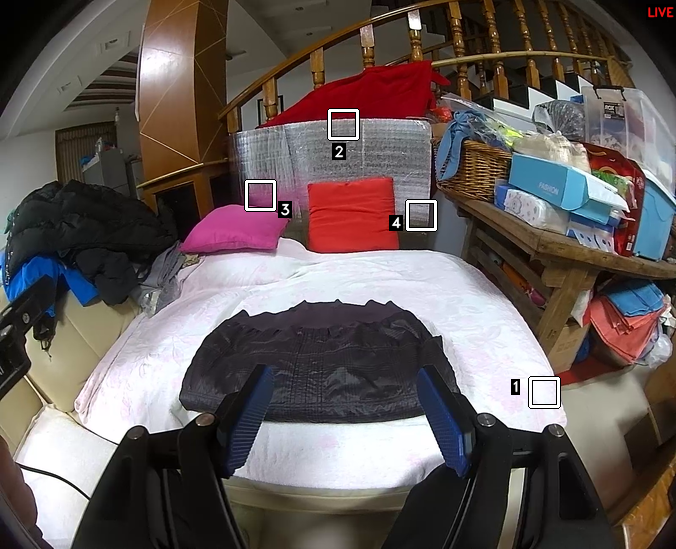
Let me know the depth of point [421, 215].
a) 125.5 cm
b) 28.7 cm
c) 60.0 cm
a)

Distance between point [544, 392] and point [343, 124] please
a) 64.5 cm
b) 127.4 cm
b)

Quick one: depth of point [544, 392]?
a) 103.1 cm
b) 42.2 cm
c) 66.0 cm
b)

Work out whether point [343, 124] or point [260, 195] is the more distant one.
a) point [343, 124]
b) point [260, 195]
b)

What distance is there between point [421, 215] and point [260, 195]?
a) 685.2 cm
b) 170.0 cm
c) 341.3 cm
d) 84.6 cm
d)

